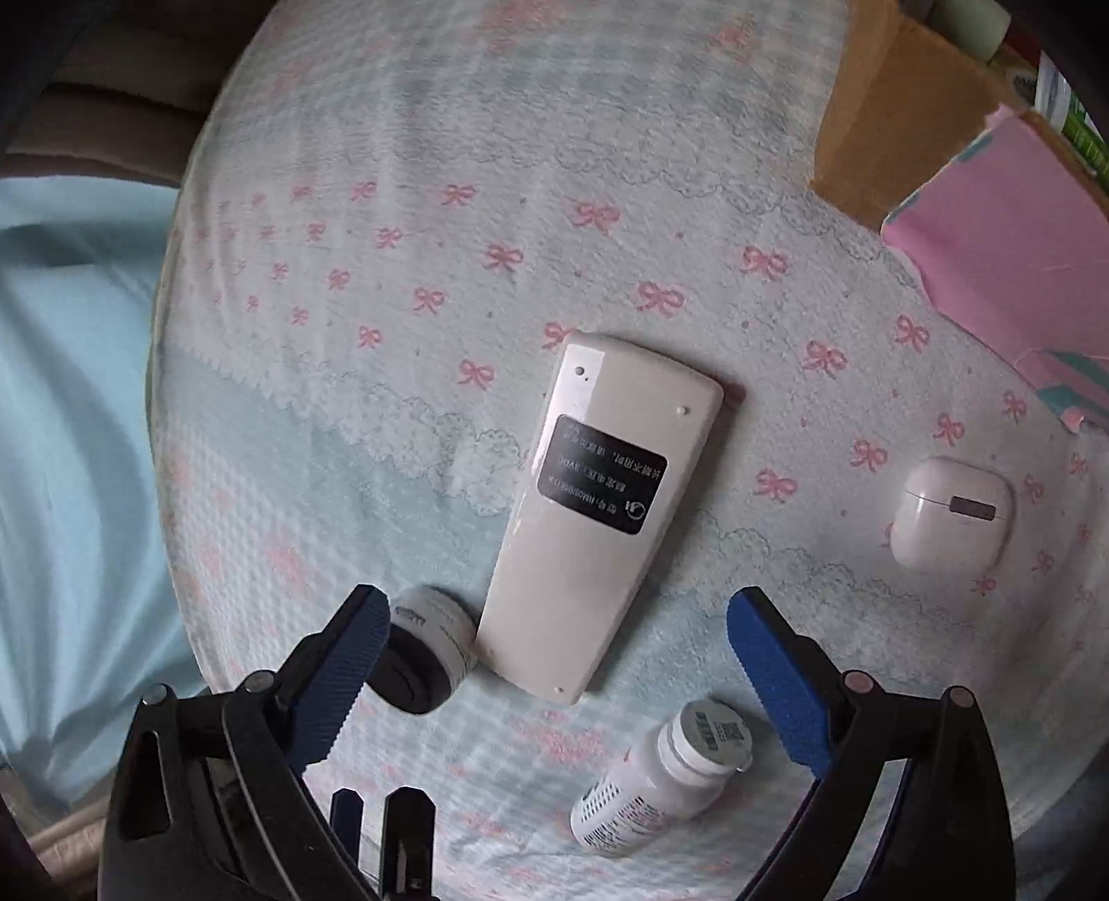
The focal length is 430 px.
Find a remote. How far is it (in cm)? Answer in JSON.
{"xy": [603, 513], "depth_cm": 14.4}
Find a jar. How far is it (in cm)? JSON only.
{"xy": [426, 648], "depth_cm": 16.9}
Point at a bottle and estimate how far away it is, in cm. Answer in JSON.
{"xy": [659, 783], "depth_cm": 13.8}
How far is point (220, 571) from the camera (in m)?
0.303
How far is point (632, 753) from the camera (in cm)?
15.8
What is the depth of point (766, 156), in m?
0.103
